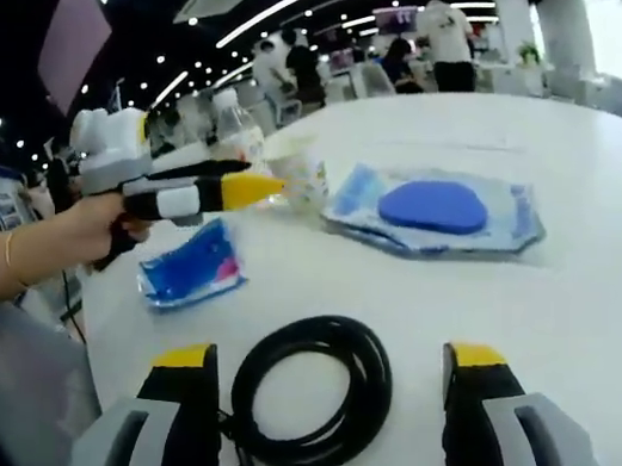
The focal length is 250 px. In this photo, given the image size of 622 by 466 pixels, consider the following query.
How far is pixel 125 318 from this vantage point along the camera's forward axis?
25.4 centimetres

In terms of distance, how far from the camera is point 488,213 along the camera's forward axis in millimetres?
190

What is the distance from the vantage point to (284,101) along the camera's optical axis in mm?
2863

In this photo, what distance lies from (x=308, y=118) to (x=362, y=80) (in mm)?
2827

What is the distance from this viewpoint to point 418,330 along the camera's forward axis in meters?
0.14

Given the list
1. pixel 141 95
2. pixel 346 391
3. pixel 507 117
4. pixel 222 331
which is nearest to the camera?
pixel 346 391

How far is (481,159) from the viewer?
286 mm

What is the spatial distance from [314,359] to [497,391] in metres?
0.12

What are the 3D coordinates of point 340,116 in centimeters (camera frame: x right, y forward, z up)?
(9.3, 76.5, 38.4)

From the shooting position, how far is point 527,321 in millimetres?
112

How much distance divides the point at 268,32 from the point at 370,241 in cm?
564.3

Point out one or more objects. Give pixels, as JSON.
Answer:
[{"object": "coiled black cable", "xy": [313, 391]}]

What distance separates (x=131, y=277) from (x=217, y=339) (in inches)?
10.42

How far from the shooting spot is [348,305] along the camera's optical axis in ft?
0.59

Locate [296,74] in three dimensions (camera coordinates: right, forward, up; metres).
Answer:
(-0.201, 2.627, 1.913)

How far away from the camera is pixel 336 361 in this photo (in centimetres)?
14.7

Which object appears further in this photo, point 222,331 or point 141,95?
point 141,95

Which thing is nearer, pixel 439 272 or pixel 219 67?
pixel 439 272
